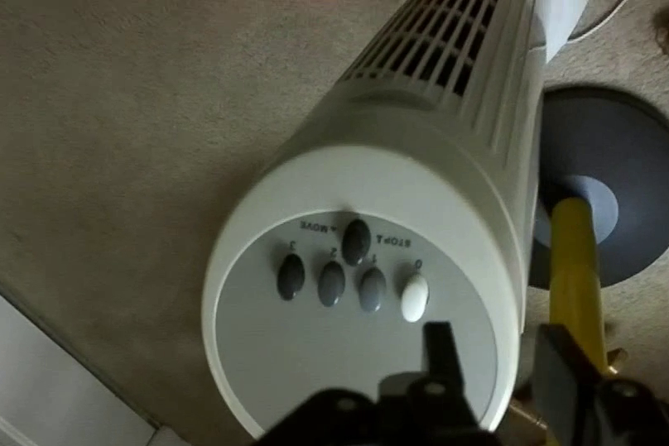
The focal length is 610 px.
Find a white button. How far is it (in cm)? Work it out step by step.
Position in the image: (414, 298)
Edges: (414, 275), (414, 322)
Apparent span = 322 − 275 = 47 px
Actual span ≈ 1.9 cm
Distance = focal length × actual span / apparent span = 610 × 1.9 / 47 = 24.7 cm
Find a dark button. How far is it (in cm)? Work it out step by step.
Position in the image: (355, 241)
Edges: (353, 265), (359, 219)
Apparent span = √((359 − 353)² + (265 − 219)²) = 46 px
Actual span ≈ 1.8 cm
Distance = focal length × actual span / apparent span = 610 × 1.8 / 46 = 23.9 cm
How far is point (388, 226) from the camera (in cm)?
23.9
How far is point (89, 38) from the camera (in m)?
1.007
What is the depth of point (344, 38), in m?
0.920
